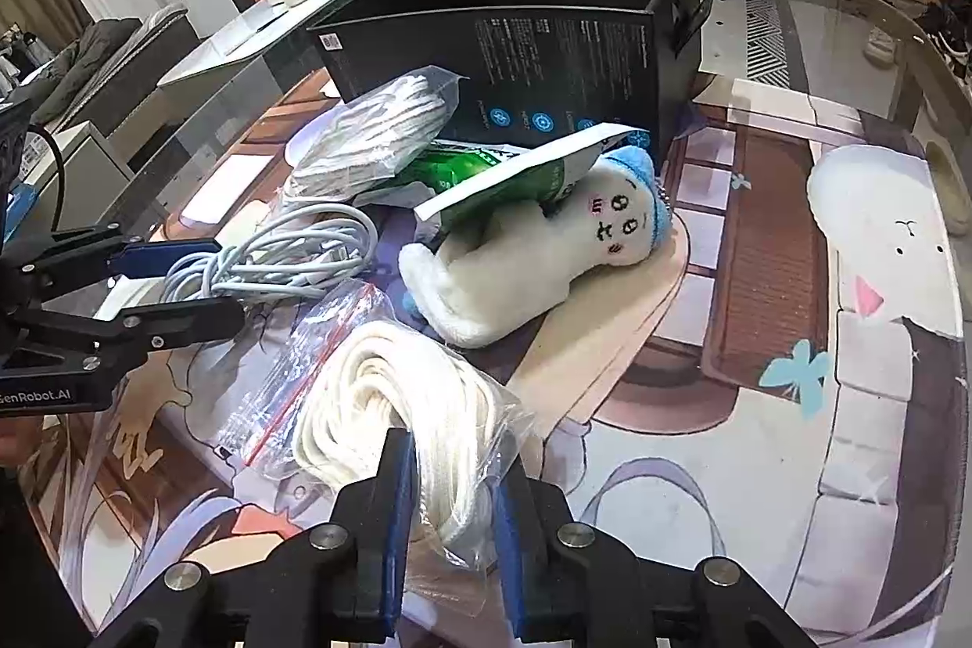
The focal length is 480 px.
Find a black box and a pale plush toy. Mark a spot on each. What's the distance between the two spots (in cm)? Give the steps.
Black box: at (562, 37), depth ≈ 15.3 cm
Pale plush toy: at (484, 285), depth ≈ 14.4 cm
Gap across the image ≈ 10.1 cm
Depth gap = 15.3 − 14.4 = 0.9 cm
Straight-line distance = √(gap across the image² + depth gap²) = √(10.1² + 0.9²) = 10.1 cm
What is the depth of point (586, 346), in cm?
15.0
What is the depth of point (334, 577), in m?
0.070
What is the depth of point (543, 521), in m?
0.083
